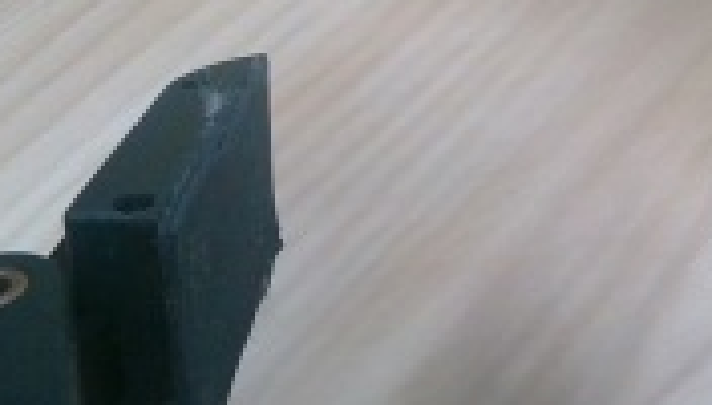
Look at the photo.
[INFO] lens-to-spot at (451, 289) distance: 148 millimeters
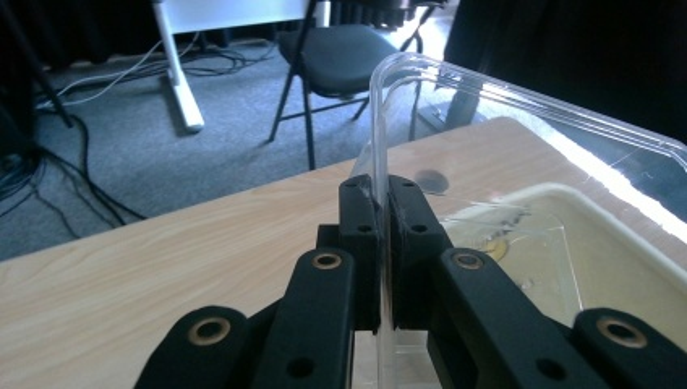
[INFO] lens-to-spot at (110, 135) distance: 1404 millimeters
